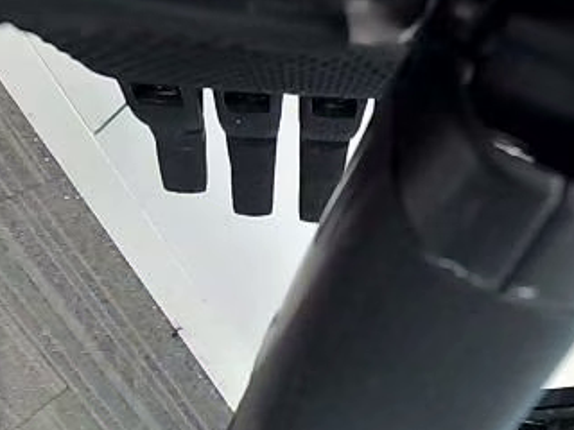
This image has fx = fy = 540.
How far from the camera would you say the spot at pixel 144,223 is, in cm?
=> Looks like 76.2 cm.
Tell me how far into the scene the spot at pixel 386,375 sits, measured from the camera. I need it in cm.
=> 6.5 cm, roughly.
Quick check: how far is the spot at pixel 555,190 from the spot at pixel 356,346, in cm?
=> I'd say 2.9 cm.
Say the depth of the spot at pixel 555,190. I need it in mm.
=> Depth: 51 mm.
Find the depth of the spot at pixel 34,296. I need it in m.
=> The camera is 0.734 m from the spot at pixel 34,296.
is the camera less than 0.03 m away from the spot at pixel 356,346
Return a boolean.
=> false
